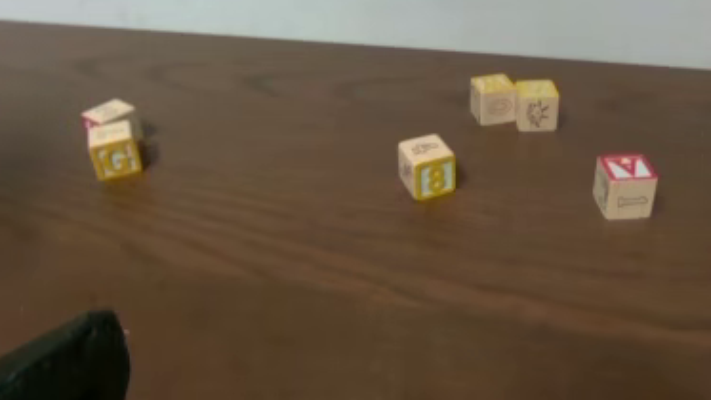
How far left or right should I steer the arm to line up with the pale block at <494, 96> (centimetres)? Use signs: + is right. 5.6
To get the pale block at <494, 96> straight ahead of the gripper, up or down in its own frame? down
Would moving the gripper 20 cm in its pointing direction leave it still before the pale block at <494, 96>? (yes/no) Yes.
